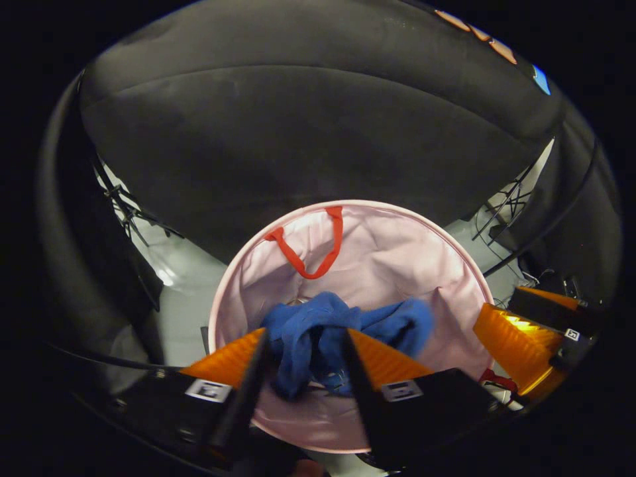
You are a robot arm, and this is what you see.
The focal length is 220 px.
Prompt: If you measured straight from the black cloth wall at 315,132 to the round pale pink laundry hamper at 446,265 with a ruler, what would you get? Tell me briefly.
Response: About 332mm, straight-line.

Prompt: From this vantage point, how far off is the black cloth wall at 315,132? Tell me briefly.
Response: About 340mm.

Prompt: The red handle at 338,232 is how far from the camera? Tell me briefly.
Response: Maybe 280mm.

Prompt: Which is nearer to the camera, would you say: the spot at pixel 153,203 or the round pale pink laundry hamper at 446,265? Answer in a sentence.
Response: It's the round pale pink laundry hamper at 446,265.

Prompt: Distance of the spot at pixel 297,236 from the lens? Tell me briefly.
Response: Close to 264mm.

